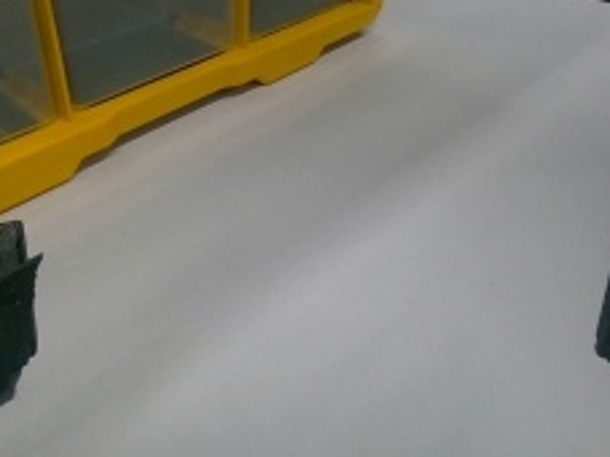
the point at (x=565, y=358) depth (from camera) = 0.216 m
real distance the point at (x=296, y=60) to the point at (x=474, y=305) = 0.209 m
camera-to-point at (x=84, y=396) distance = 0.189 m
